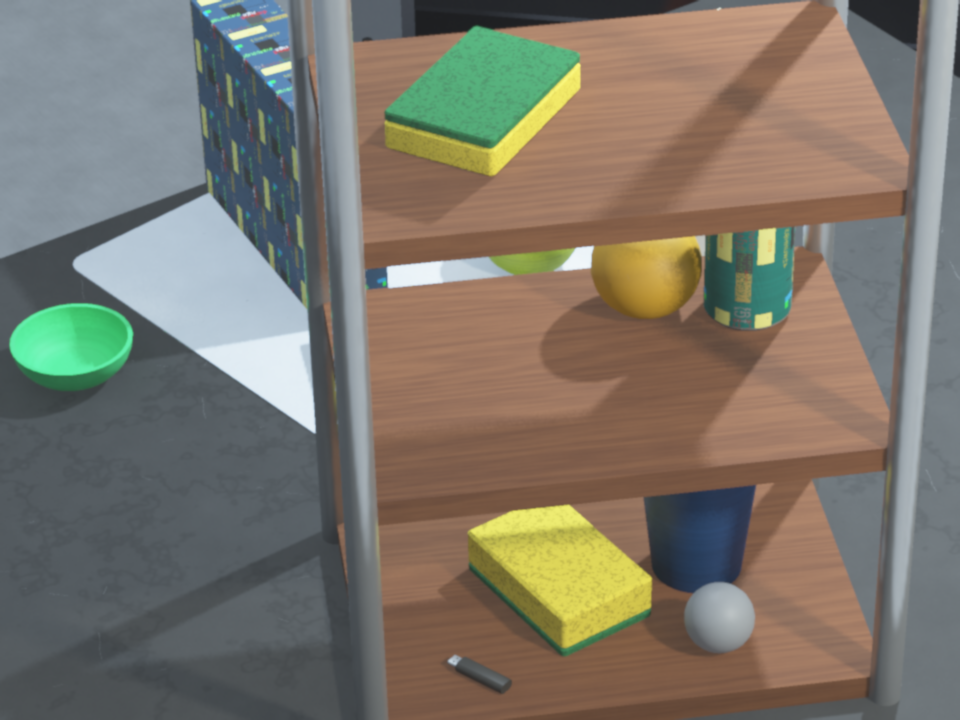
With the sponge located at (482, 100) as zero, what's the depth of the point at (13, 297)? Reply in plain English.
0.5 m farther.
camera to the point at (890, 229) longer than camera to the ball located at (719, 617)? (yes/no)
yes
Is the point at (846, 637) out past 3 m from the camera? (yes/no)
no
the depth at the plug located at (481, 674)? Reply in plain English.
Close to 1.8 m.
Let me know the depth of the point at (617, 327). Reply in plain English.
1.8 m or so.
Not the pixel distance, the real one: how far is the point at (189, 106) from the ball located at (719, 617)? Reply in plain English.
Roughly 2.1 m in a straight line.
For my depth test, please say which of the point at (263, 123) and the point at (189, 106) is the farther object. Reply in plain English.
the point at (189, 106)
